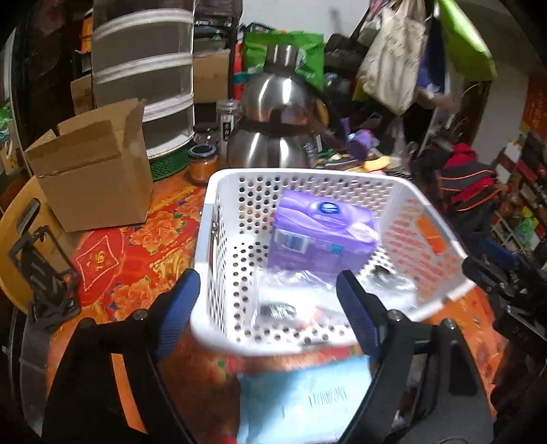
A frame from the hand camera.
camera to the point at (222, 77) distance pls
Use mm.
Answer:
Approximately 672 mm.
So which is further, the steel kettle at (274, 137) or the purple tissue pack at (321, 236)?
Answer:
The steel kettle is the farther one.
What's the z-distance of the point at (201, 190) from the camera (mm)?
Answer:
Approximately 413 mm.
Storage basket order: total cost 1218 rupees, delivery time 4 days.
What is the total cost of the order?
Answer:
The total cost is 1218 rupees.
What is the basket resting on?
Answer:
A table with a red-orange patterned cover
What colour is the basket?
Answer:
White
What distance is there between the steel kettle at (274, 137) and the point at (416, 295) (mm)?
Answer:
It comes to 327 mm.
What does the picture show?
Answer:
A white perforated basket holding a purple pack and clear plastic packaging sits on a cluttered table, with dark gripper fingers in the foreground.
